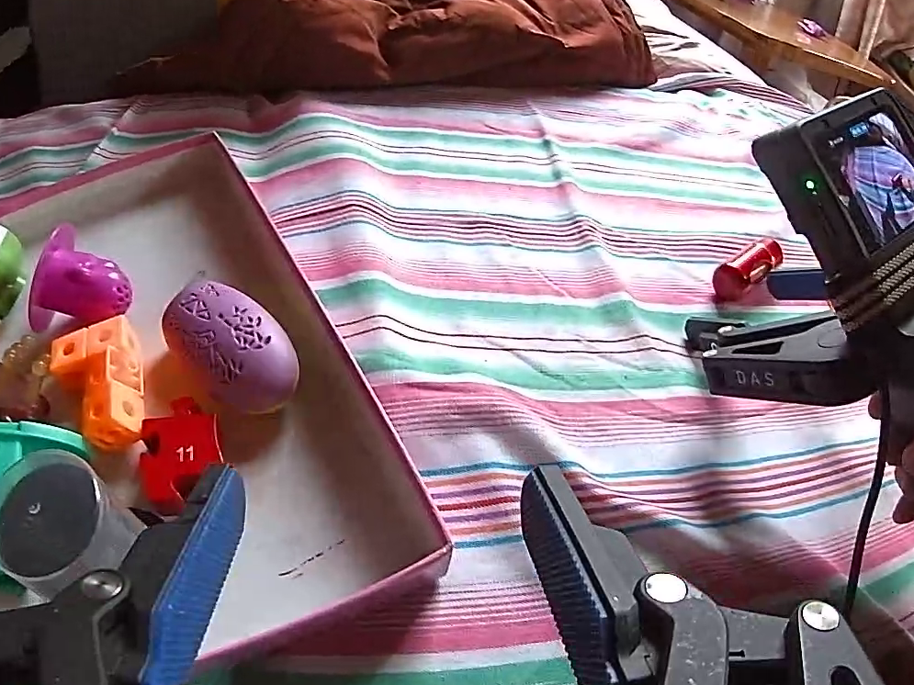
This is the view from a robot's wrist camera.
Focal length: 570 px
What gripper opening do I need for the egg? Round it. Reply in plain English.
The real-world width of the egg is close to 4 centimetres.
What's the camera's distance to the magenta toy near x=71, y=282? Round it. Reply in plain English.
The image puts the magenta toy near x=71, y=282 at a depth of 24 centimetres.
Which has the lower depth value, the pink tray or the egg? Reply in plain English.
Between the pink tray and the egg, the one that comes first in depth is the pink tray.
